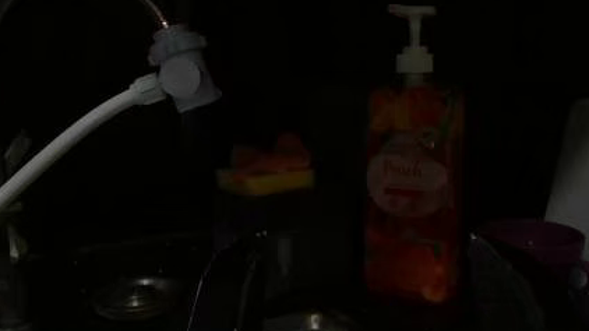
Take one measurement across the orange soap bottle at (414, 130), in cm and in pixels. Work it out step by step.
True size: about 26.8 cm
Edge pixels: (410, 297), (417, 7)
Size in pixels = sqrt((417 - 410)^2 + (297 - 7)^2) = 290 px
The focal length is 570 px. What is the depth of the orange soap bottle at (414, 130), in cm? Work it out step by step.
Depth = focal length * true size / size in pixels = 570 * 26.8 / 290 = 52.7 cm
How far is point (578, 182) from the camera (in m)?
0.583
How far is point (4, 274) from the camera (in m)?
0.425
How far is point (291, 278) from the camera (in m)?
0.563
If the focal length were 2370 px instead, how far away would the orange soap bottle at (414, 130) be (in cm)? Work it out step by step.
Depth = focal length * true size / size in pixels = 2370 * 26.8 / 290 = 219.0 cm
